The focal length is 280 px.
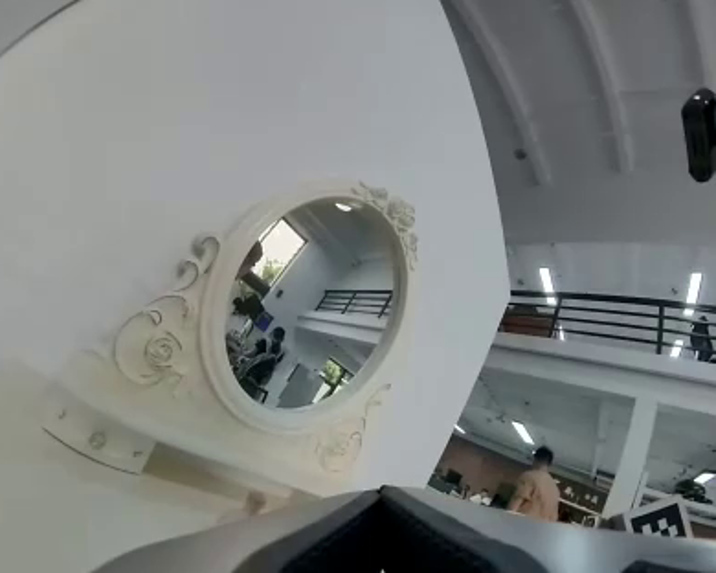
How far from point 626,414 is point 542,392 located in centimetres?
108.9

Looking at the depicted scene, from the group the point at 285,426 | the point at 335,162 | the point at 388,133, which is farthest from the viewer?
the point at 388,133

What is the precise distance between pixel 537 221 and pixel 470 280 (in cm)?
434.4

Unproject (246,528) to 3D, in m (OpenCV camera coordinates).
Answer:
(-0.036, 0.070, 0.061)

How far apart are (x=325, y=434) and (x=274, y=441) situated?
0.471 feet

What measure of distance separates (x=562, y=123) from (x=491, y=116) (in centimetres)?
108.3

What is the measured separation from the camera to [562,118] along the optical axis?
3277 millimetres

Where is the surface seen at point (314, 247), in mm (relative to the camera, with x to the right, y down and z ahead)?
(-105, -97, 688)

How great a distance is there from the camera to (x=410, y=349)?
0.839 m

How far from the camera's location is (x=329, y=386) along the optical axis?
704 millimetres

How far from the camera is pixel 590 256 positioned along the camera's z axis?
13.057 feet

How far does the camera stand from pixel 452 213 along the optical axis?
3.314 feet

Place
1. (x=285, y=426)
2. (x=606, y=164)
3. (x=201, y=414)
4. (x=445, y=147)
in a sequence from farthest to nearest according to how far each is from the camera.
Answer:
1. (x=606, y=164)
2. (x=445, y=147)
3. (x=285, y=426)
4. (x=201, y=414)

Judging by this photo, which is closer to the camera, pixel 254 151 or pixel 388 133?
pixel 254 151

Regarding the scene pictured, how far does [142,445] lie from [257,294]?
0.363 m

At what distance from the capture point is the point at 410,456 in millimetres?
875

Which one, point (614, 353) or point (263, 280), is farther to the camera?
point (614, 353)

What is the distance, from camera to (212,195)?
1.763 feet

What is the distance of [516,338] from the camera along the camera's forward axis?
2.875m

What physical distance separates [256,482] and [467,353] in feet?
3.106

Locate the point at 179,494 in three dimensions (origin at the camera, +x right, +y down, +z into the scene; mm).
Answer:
(-313, 328, 342)

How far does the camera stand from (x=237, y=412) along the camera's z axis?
1.700 feet

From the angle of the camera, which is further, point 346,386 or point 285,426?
point 346,386
